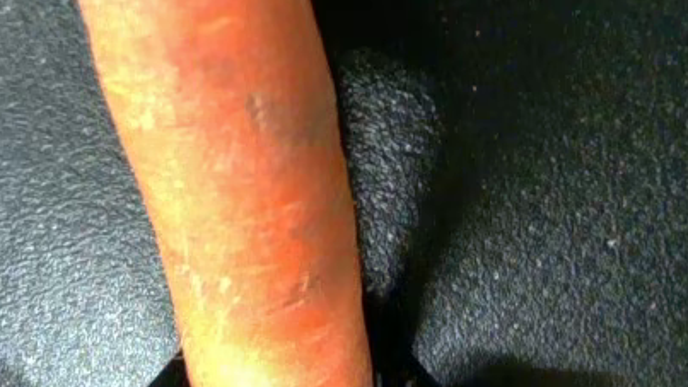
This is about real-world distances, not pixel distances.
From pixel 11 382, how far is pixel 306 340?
0.215 ft

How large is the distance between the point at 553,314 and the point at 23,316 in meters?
0.088

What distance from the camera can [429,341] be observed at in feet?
0.318

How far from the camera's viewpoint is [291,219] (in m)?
0.064

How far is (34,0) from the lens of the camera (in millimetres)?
62

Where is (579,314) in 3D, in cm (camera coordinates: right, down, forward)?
(3.8, 2.0, 9.5)

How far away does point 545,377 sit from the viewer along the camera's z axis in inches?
4.06

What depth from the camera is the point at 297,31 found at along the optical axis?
60 mm

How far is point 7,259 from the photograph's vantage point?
82mm

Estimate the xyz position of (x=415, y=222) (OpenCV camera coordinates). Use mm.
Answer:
(10, 4, 82)

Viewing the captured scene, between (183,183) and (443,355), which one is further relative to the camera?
(443,355)

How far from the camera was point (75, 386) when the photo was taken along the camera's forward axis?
0.099 meters

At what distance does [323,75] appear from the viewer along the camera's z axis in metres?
0.063

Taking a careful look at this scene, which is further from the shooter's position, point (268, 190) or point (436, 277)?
point (436, 277)

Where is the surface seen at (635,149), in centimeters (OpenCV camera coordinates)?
(3.9, -0.6, 7.8)

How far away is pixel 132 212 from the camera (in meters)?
0.079

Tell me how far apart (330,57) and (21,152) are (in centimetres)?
4.4

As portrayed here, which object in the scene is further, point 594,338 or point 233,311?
point 594,338

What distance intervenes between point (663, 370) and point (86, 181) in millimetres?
103

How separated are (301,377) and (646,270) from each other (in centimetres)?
5.7

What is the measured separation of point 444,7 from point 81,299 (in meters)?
0.071
